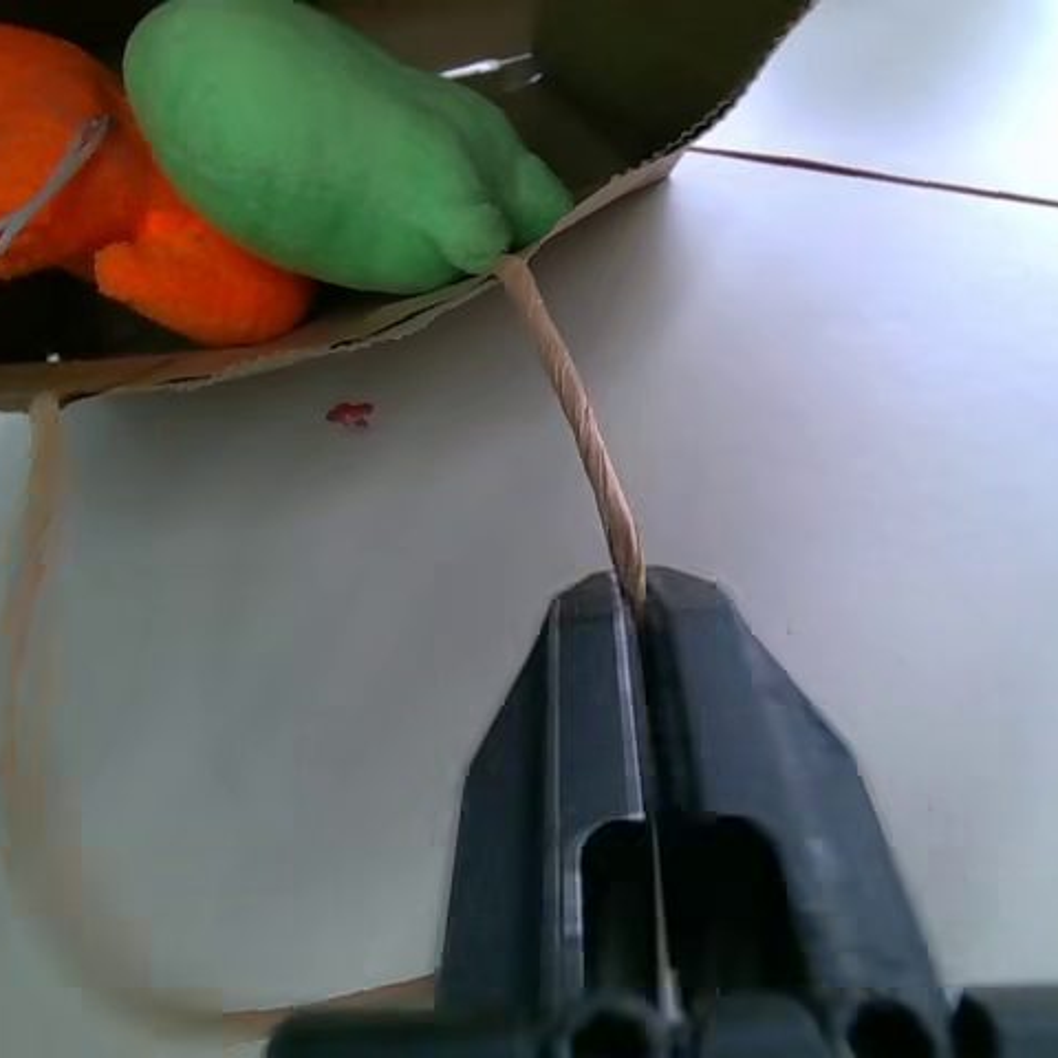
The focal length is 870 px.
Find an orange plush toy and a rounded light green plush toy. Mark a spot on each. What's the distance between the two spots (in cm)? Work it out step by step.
Orange plush toy: pixel (62, 188), depth ≈ 16.4 cm
Rounded light green plush toy: pixel (362, 170), depth ≈ 17.1 cm
Offset in the image plane ≈ 5.6 cm
Depth offset = 17.1 - 16.4 = 0.7 cm
Distance = √(offset in the image plane² + depth offset²) = √(5.6² + 0.7²) = 5.6 cm
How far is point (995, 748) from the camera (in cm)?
15.9
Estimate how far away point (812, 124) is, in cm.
25.9
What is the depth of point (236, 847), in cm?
16.8
